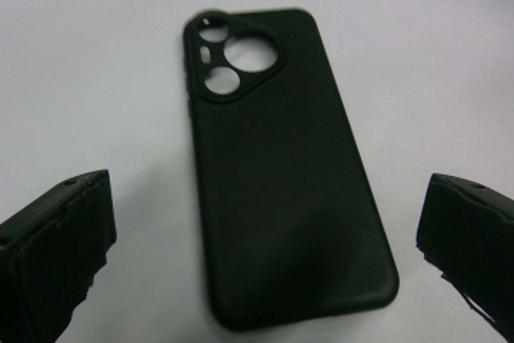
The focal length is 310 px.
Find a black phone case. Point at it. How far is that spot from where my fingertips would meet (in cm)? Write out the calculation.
Where the fingertips would meet: at (264, 177), depth ≈ 11.2 cm
Black phone case: at (300, 263), depth ≈ 12.5 cm
Forward = object depth - fingertip depth = 12.5 - 11.2 = 1.3 cm
Right of the fingertips ≈ 1.6 cm
Down from the fingertips ≈ 3.5 cm
Total distance = sqrt(forward^2 + right^2 + down^2) = sqrt(1.3^2 + 1.6^2 + 3.5^2) = 4.1 cm
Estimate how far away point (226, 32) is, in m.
0.177
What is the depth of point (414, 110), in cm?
16.5
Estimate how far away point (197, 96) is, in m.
0.155
